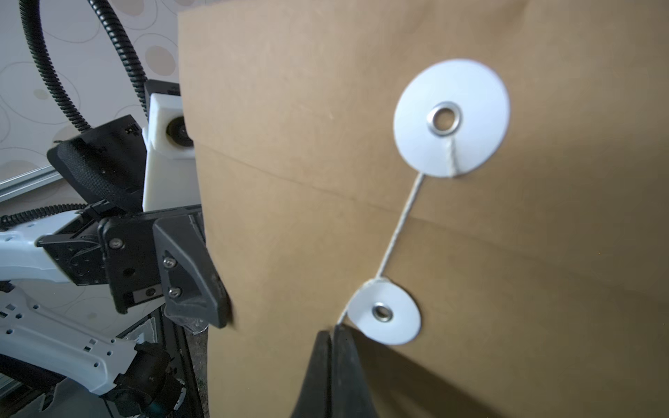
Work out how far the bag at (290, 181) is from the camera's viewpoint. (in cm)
~7.8 centimeters.
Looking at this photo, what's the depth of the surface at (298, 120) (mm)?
~74 millimeters.
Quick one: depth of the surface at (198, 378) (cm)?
~50.6 centimeters.
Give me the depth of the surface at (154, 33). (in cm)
~54.0 centimeters.
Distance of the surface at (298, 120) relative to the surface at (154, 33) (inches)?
~27.9 inches.
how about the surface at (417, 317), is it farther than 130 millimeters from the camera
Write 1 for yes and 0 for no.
0
